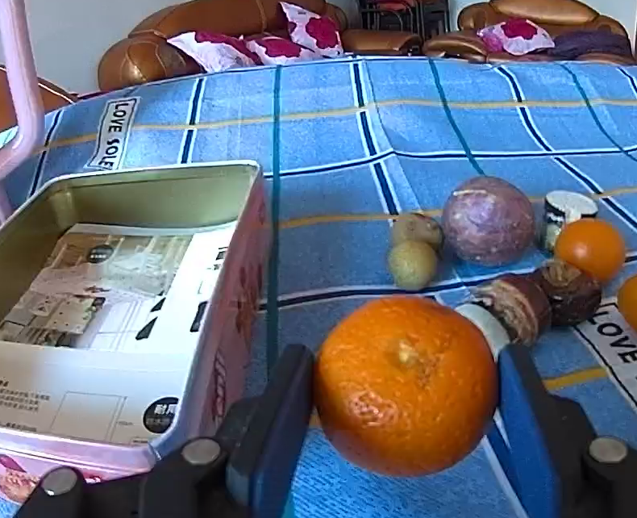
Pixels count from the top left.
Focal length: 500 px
Would point (554, 2) be farther from the viewpoint than point (531, 265)?
Answer:
yes
Estimate how far from the lens point (51, 70) is.
Answer:
2.07 m
Report the depth value at point (128, 165).
Answer:
0.40 m
I'm wondering how far point (128, 165) is from point (554, 2).
Answer:
3.89 m
